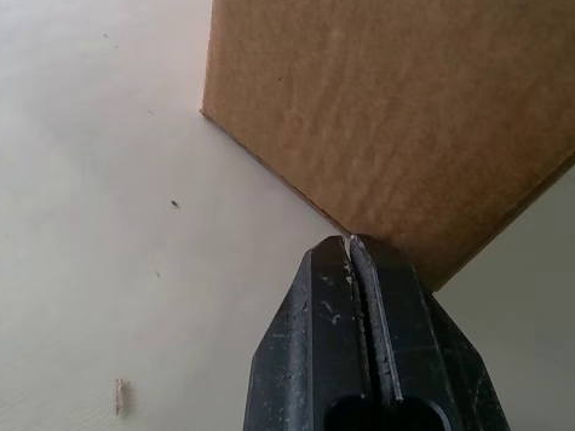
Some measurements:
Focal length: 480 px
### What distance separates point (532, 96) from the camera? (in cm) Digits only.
6.2

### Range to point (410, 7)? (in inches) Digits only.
2.6

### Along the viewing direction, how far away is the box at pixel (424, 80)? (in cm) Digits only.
7.0

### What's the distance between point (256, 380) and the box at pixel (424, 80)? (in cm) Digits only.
4.9

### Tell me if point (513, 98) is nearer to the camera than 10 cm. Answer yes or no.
yes

